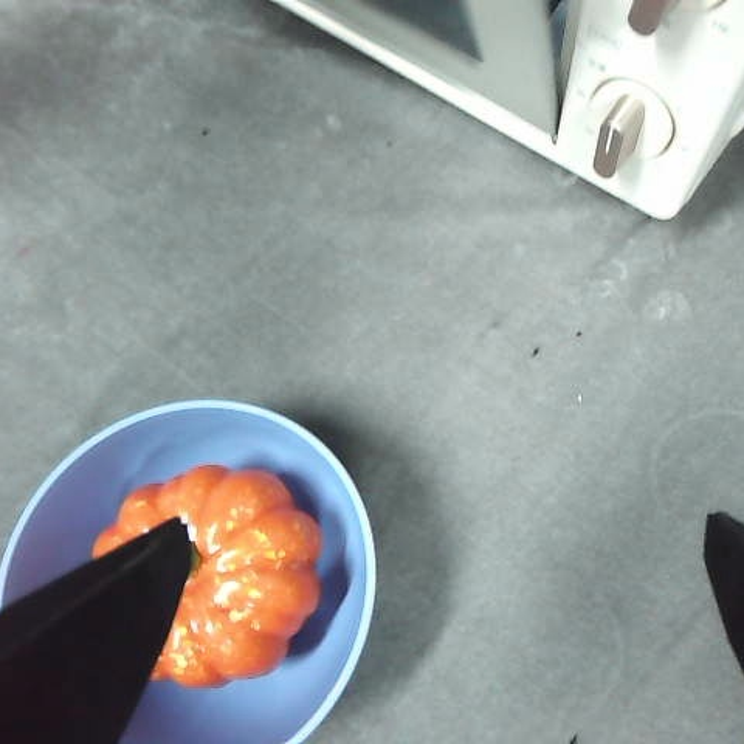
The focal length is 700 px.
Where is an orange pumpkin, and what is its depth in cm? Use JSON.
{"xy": [253, 585], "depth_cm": 24.5}
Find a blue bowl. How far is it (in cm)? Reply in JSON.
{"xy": [273, 709], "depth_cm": 26.3}
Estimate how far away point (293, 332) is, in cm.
33.5
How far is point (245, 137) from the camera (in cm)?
37.2
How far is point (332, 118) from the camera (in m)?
0.374
